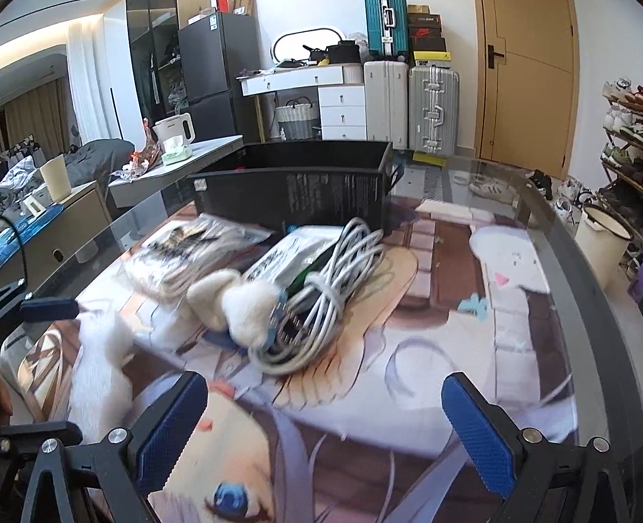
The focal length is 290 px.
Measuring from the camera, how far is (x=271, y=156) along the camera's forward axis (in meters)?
0.325

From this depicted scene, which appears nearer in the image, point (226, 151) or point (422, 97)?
point (226, 151)

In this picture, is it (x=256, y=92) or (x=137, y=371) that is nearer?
(x=137, y=371)

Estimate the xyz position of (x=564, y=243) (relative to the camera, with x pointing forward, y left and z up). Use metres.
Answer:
(0.248, -0.286, 0.033)

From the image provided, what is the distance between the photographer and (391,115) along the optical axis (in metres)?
1.770

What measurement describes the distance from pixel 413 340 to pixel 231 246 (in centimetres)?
14.0

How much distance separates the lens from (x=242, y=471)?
0.339ft

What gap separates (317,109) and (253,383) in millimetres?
2247

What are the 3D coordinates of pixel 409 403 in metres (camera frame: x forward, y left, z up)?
(0.128, -0.045, -0.071)

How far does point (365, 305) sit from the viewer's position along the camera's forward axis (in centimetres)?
19.0

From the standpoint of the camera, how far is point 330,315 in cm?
16.1

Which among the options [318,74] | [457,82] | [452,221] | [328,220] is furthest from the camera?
[318,74]

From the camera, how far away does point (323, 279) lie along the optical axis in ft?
0.565

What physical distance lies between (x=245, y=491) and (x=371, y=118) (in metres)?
2.114

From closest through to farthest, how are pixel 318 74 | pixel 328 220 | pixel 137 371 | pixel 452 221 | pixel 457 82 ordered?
pixel 137 371 < pixel 328 220 < pixel 452 221 < pixel 457 82 < pixel 318 74

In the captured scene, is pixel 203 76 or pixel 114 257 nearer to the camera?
pixel 114 257

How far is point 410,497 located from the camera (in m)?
0.087

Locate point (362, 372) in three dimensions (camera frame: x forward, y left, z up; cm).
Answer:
(14.7, -2.3, -6.0)

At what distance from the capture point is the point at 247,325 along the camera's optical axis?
5.42 inches

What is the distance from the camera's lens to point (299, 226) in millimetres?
238

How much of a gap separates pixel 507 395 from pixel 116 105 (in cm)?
388.5

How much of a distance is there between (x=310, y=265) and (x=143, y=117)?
335.7cm

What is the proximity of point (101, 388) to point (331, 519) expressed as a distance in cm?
14.2
